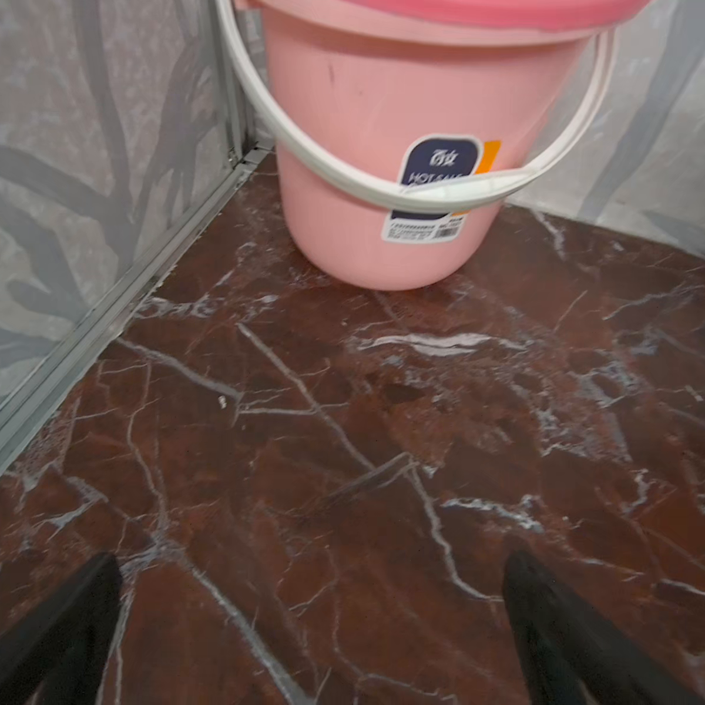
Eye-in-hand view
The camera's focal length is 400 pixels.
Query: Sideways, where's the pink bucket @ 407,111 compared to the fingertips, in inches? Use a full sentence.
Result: Centering the tool tip on the pink bucket @ 407,111 calls for a sideways translation of 1.9 inches to the right.
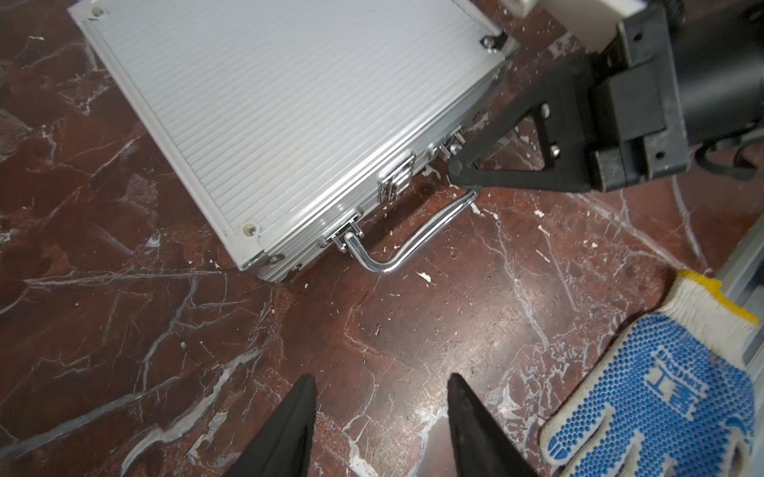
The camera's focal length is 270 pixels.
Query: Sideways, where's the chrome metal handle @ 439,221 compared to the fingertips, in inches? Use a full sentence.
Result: Centering the tool tip on the chrome metal handle @ 439,221 calls for a sideways translation of 1.8 inches to the right.
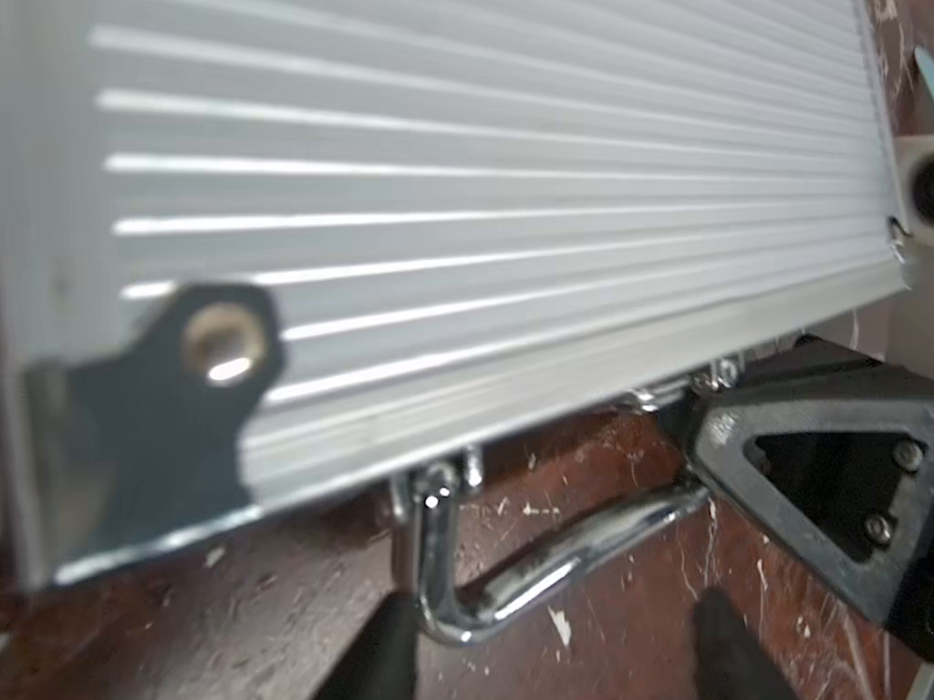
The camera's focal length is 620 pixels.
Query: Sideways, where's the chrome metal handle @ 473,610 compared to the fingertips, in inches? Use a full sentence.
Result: Centering the tool tip on the chrome metal handle @ 473,610 calls for a sideways translation of 0.7 inches to the left.
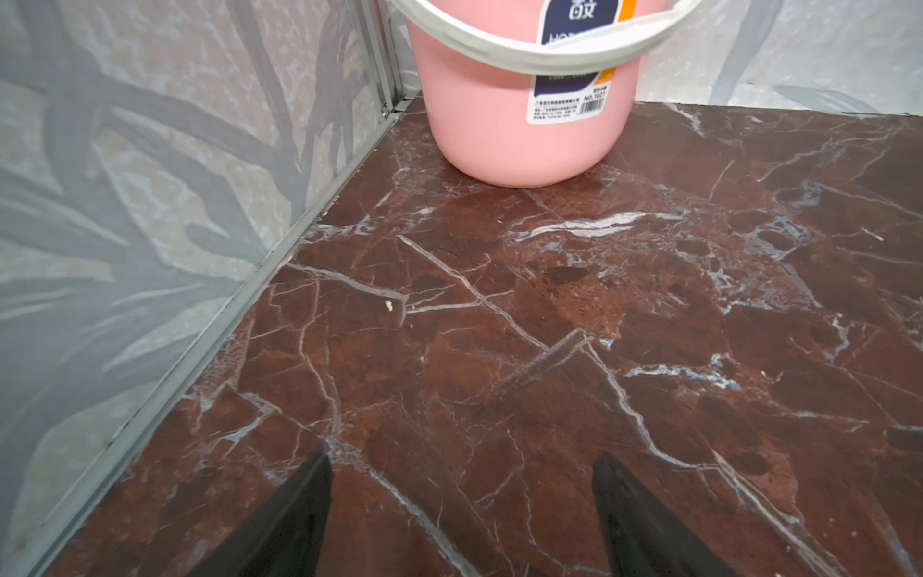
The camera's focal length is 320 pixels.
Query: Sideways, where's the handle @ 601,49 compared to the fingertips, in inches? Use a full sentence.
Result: Centering the tool tip on the handle @ 601,49 calls for a sideways translation of 2.9 inches to the right.
